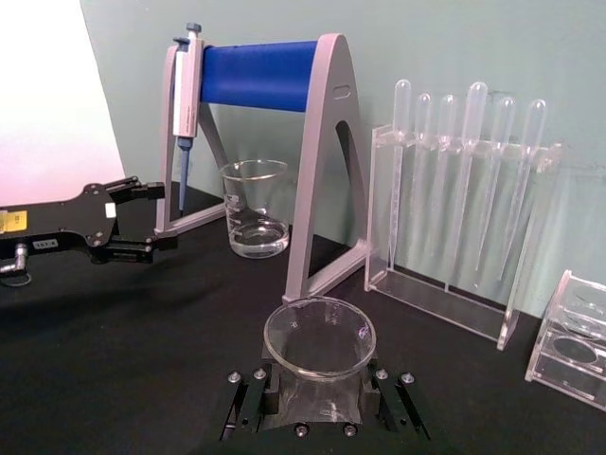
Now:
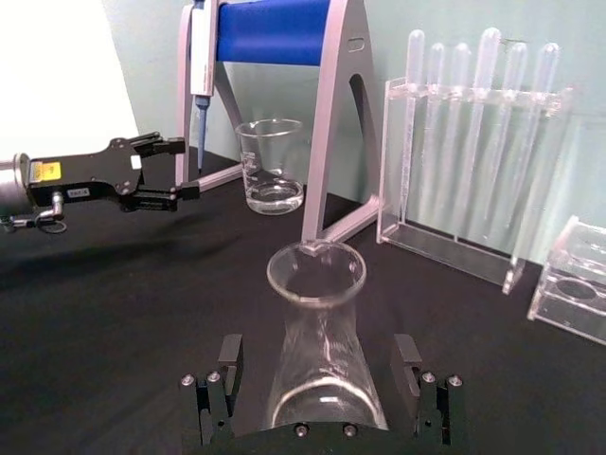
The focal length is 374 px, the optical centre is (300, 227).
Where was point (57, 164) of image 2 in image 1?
[24, 213]
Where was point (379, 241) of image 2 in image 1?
[367, 289]
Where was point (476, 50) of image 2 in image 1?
[464, 103]
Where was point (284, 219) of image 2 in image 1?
[269, 264]
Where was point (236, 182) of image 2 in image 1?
[219, 221]
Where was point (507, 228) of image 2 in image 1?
[499, 280]
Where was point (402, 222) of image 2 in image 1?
[391, 268]
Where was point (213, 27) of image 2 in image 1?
[197, 70]
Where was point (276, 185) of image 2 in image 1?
[261, 226]
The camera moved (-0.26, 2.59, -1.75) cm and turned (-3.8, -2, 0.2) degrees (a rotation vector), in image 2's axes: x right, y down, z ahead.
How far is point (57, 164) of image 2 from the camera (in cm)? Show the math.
Same point in image 1: (24, 213)
Lens distortion: small
Corrected for the turn = (24, 213) rotated by (3.8, 2, -0.2) degrees = (42, 190)
Parallax in y = 190 - 164 = 26 px
Pixels from centre = 190 - 227 = -37 px
Depth = (focal length * move down - pixels from centre * move ahead) / parallax = (374 * 2.59 - (-37) * (-1.75)) / 26 = (968.66 - 64.75) / 26 = 903.91 / 26 = 34.8 cm
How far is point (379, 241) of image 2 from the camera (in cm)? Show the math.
Same point in image 1: (367, 289)
Lens distortion: small
Corrected for the turn = (367, 289) rotated by (3.8, 2, -0.2) degrees = (380, 264)
Parallax in y = 264 - 241 = 23 px
Pixels from centre = 264 - 227 = 37 px
Depth = (focal length * move down - pixels from centre * move ahead) / parallax = (374 * 2.59 - 37 * (-1.75)) / 23 = (968.66 - (-64.75)) / 23 = 1033.41 / 23 = 44.9 cm
